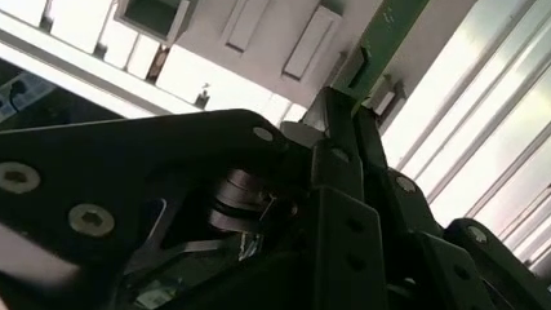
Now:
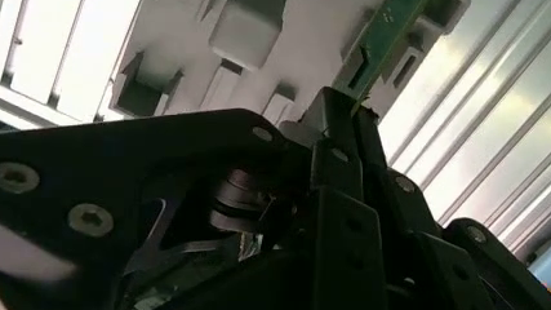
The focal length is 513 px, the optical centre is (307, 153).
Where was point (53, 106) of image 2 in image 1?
[46, 30]
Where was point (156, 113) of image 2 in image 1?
[172, 33]
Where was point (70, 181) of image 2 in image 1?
on the gripper
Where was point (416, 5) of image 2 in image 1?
moved
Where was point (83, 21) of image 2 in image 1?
out of view
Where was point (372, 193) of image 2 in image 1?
on the gripper
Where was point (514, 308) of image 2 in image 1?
on the gripper
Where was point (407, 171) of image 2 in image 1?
[469, 113]
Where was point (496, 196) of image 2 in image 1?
out of view
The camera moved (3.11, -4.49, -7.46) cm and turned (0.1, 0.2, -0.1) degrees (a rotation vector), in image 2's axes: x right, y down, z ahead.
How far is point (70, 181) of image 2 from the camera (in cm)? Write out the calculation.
Match in image 1: it moves with the camera, so can't triangulate
Depth by eye ≈ 7.7 cm
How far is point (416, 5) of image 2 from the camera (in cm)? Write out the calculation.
Match in image 1: it moved, so can't triangulate
Depth by eye ≈ 15.7 cm
